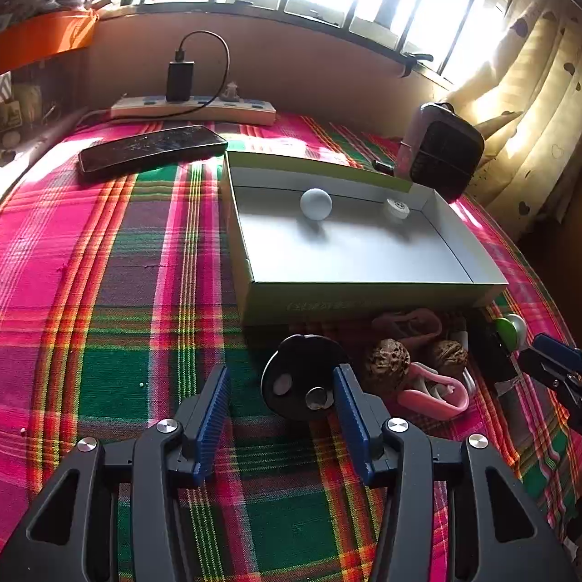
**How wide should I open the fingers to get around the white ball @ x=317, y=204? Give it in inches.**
1.0 inches

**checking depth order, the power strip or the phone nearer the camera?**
the phone

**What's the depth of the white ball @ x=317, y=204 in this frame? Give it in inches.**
8.3 inches

